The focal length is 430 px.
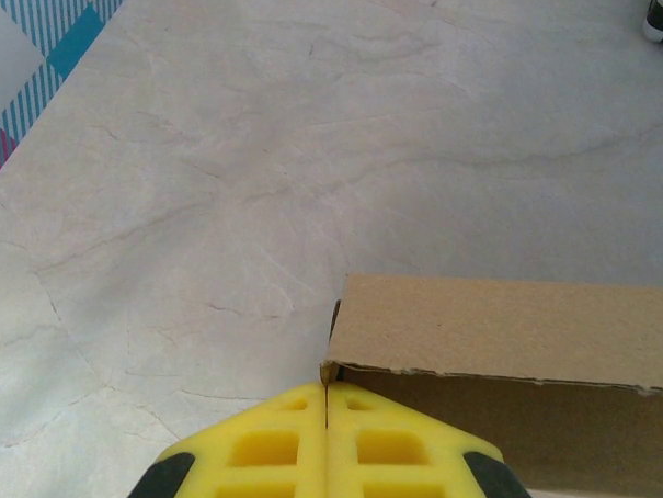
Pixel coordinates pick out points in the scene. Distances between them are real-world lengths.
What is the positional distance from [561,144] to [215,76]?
0.911 feet

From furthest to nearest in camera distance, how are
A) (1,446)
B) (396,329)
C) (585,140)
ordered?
(585,140) > (1,446) > (396,329)

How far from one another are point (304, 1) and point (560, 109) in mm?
246

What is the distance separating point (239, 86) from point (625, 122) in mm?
288

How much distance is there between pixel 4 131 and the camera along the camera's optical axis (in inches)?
16.01

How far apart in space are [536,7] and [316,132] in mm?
212

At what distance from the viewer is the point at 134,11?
16.72 inches

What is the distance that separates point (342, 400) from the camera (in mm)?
81

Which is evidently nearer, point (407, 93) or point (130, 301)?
point (130, 301)

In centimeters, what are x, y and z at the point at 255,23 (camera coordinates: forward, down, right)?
(39.0, -20.7, -7.0)

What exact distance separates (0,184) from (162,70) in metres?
0.165

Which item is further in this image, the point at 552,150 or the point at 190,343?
the point at 552,150

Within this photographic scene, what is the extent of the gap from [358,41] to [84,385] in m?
0.329

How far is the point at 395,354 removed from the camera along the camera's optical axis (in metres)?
0.087

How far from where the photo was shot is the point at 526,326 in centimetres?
9.2

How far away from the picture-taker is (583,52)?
323mm

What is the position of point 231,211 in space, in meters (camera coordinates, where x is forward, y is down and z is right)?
(0.303, -0.027, -0.071)

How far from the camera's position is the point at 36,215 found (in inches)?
12.78

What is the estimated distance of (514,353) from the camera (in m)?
0.087

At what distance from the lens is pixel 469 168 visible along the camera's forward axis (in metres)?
0.292

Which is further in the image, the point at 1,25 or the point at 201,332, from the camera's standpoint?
the point at 1,25

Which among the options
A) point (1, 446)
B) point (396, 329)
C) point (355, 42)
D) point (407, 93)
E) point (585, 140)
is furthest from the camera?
point (355, 42)

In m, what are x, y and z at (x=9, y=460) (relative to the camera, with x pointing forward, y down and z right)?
(0.247, 0.123, -0.188)
